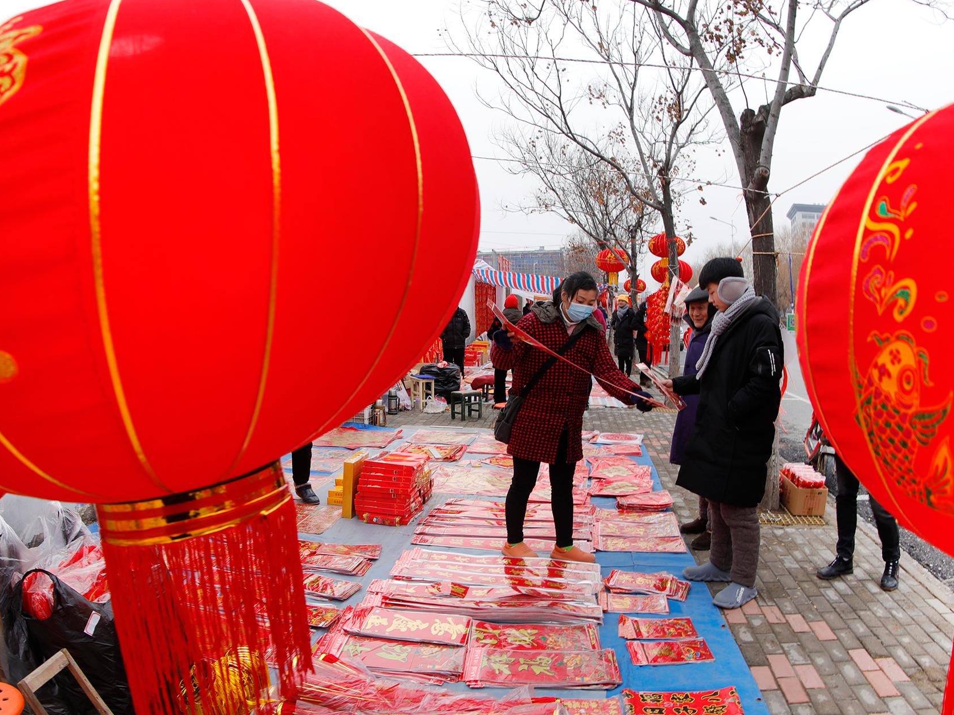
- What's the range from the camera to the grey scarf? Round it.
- 12ft
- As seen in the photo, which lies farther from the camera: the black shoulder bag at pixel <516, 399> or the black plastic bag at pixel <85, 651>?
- the black shoulder bag
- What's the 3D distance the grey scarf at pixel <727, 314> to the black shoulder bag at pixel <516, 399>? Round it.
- 4ft
